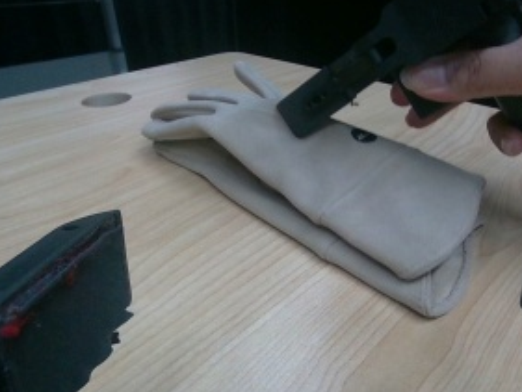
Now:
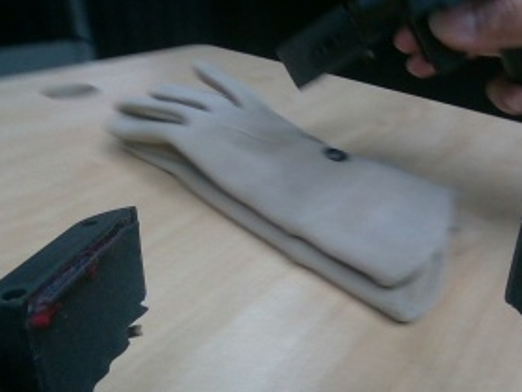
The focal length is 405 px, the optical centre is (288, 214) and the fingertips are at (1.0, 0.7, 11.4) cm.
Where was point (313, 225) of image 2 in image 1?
[336, 213]
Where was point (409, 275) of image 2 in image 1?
[431, 268]
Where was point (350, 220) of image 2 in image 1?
[372, 208]
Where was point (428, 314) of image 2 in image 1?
[455, 312]
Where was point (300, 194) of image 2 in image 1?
[325, 179]
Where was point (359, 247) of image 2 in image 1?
[380, 237]
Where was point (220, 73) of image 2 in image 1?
[252, 71]
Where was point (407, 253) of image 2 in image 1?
[430, 244]
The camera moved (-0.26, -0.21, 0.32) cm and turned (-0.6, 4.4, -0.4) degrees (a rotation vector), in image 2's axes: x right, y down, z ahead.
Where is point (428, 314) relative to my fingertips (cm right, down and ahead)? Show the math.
Same point in image 1: (455, 312)
Lens distortion: small
Corrected for the turn = (455, 312) rotated by (0.6, -4.4, 0.4) degrees = (419, 306)
Shift in x = 419 - 428 = -9 px, too small to triangulate
Estimated depth ≈ 17.6 cm
Right of the camera = (x - centre x) * depth / focal length = (428 - 288) * 17.6 / 405 = 6.1 cm
Down from the camera = (y - centre y) * depth / focal length = (314 - 214) * 17.6 / 405 = 4.3 cm
Offset = (right, down, depth) - fingertips = (6.1, 4.3, 17.6) - (1.0, 0.7, 11.4) = (5.1, 3.6, 6.2) cm
Between the fingers? no
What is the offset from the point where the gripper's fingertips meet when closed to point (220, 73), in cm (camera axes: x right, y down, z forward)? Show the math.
Same point in image 1: (252, 71)
Lens distortion: small
Corrected for the turn = (252, 71) rotated by (0.6, -4.4, 0.4) degrees = (221, 64)
Shift in y = 64 - 73 = -9 px, too small to triangulate
Estimated depth ≈ 29.0 cm
Right of the camera = (x - centre x) * depth / focal length = (220 - 288) * 29.0 / 405 = -4.9 cm
Down from the camera = (y - centre y) * depth / focal length = (73 - 214) * 29.0 / 405 = -10.1 cm
Offset = (right, down, depth) - fingertips = (-4.9, -10.1, 29.0) - (1.0, 0.7, 11.4) = (-5.9, -10.8, 17.6) cm
Between the fingers? no
